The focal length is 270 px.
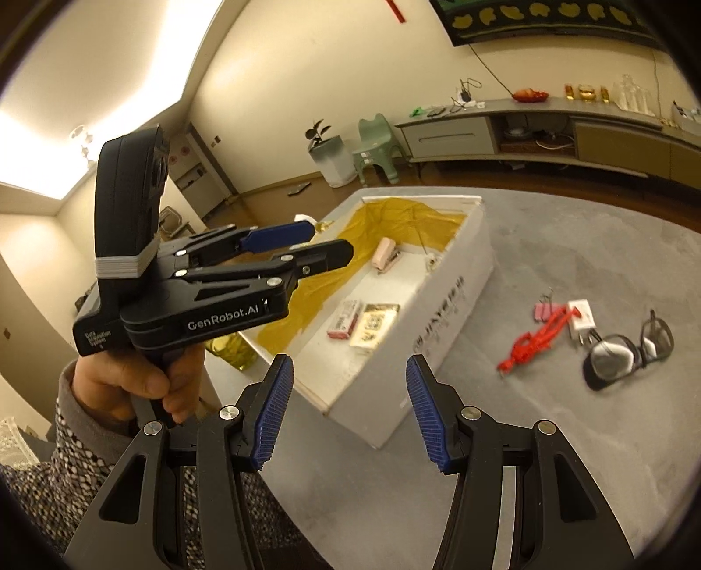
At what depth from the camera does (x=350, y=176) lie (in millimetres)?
2400

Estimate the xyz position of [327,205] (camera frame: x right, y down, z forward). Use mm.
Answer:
(-162, -729, 2245)

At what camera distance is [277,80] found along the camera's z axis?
2.147 metres

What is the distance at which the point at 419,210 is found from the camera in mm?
387

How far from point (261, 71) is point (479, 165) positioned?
2.493m

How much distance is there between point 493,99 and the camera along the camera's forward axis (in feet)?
3.882

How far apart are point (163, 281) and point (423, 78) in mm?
2014

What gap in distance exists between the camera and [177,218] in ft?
11.948

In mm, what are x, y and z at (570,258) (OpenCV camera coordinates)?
(334, -47, 298)

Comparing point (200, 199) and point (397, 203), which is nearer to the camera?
point (397, 203)

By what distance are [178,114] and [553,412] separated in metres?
5.909

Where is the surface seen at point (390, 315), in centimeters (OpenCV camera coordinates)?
(5.9, 3.5, 36.4)

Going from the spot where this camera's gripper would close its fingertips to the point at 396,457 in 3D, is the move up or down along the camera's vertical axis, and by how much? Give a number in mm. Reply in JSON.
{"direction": "down", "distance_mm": 143}

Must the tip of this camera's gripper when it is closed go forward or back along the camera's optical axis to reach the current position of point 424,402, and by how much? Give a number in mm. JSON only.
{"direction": "back", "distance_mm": 39}

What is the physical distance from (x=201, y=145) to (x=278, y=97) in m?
3.283

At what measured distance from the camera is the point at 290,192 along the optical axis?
3.219m

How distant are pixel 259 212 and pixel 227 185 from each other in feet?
8.159

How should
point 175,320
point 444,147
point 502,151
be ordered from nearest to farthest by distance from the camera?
point 175,320, point 502,151, point 444,147

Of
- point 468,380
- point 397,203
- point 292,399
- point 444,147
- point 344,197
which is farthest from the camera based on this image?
point 344,197

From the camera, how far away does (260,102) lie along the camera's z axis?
258.6 cm

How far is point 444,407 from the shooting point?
8.0cm

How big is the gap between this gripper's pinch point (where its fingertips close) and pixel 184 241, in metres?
0.149

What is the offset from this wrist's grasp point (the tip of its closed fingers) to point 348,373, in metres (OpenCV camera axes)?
(0.001, 0.077, 0.230)

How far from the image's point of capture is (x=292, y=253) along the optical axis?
155 mm

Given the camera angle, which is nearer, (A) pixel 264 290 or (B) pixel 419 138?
(A) pixel 264 290

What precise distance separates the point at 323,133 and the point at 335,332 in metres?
2.509

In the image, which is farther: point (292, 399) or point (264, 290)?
point (292, 399)
